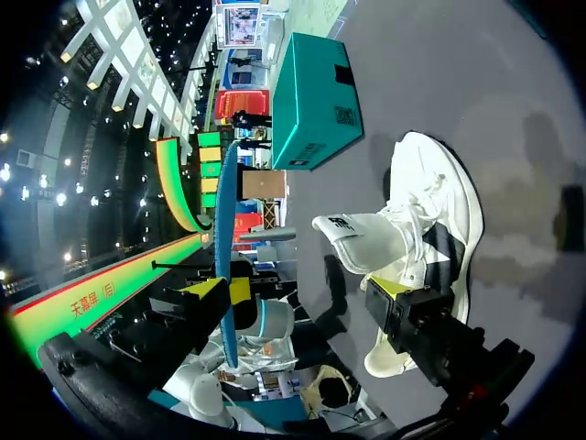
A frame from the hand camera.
How far does point (x=319, y=157) lie from the point of view of this shot in centimeters? Looks like 53.5 cm.
the depth at point (x=146, y=143) in centimeters? Point (x=146, y=143) sits about 534.1 cm away.
Please identify which of point (x=282, y=124) and point (x=176, y=185) is nearest the camera. Point (x=282, y=124), by the look of it.
